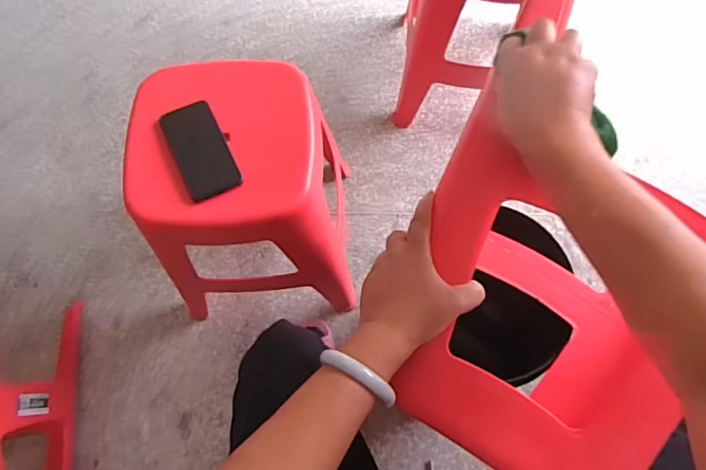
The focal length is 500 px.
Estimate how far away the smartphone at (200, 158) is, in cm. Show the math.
Opposite edges: (181, 106), (219, 196)
Physical size parallel to the image plane ≈ 14.5 cm
Size in pixels = √((219 - 181)² + (196 - 106)²) = 98 px
Depth = focal length · physical size / size in pixels = 500 · 14.5 / 98 = 74.0 cm
